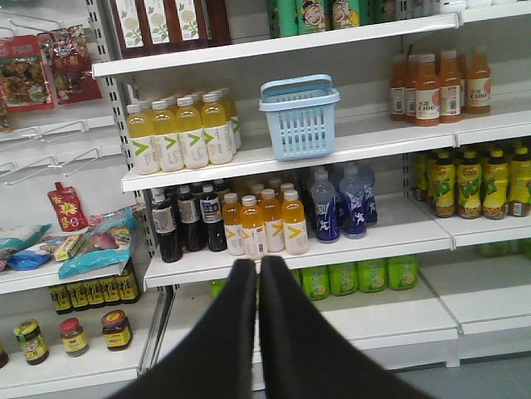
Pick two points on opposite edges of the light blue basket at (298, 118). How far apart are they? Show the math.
Physical size ≈ 16.1 cm
Endpoints: (268, 123), (333, 113)
Size in pixels = √((333 − 268)² + (123 − 113)²) = 66 px
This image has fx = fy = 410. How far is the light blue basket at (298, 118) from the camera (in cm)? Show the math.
Distance from the camera = focal length × physical size / size in pixels = 410 × 16.1 / 66 = 100.0 cm
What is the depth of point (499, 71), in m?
1.35
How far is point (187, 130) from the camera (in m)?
1.05
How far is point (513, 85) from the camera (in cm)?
136.6
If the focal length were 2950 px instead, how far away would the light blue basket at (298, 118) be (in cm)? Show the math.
Distance from the camera = focal length × physical size / size in pixels = 2950 × 16.1 / 66 = 719.6 cm
